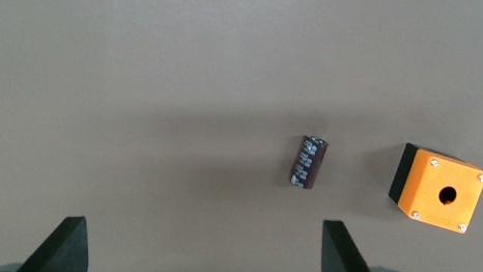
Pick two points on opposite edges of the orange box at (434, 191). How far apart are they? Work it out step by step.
Actual size ~ 8.0 cm
Edges: (424, 221), (448, 156)
Size in the image = sqrt((448 - 424)**2 + (221 - 156)**2) = 69 px
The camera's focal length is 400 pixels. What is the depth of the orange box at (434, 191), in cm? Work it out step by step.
Depth = focal length * actual size / size in the image = 400 * 8.0 / 69 = 46.4 cm
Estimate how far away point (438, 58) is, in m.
0.503
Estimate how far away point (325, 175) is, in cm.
52.0
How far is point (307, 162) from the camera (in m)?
0.490
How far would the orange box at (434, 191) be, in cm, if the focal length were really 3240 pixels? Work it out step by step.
Depth = focal length * actual size / size in the image = 3240 * 8.0 / 69 = 375.7 cm
